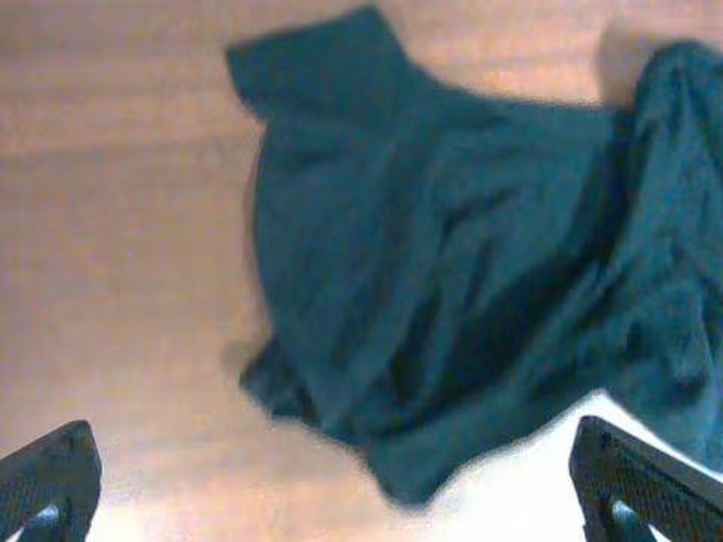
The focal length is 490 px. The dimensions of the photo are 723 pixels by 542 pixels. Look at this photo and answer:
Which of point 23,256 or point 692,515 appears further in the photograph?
point 23,256

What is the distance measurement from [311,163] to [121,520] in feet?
1.021

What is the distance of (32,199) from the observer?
0.362m

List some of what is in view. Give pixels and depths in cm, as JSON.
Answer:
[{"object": "shirt", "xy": [503, 256], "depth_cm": 40.4}]

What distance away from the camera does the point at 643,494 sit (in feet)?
0.248

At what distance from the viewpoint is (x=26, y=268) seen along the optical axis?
1.180 feet

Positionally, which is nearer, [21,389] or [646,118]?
[21,389]

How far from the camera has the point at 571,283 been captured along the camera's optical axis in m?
0.404

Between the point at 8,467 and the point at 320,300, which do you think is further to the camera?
the point at 320,300

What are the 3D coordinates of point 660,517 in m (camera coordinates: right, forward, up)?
(0.043, 0.073, -0.036)

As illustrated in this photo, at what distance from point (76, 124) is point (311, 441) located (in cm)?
30.8

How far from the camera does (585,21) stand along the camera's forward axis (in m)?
0.421

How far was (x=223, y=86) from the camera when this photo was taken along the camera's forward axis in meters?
0.383

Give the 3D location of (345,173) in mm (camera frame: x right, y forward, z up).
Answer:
(-13, 390, 77)

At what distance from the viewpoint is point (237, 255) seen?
0.380 meters

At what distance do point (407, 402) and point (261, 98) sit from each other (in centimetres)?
26.5

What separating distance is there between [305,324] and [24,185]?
0.790ft

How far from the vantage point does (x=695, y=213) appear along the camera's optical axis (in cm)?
42.6
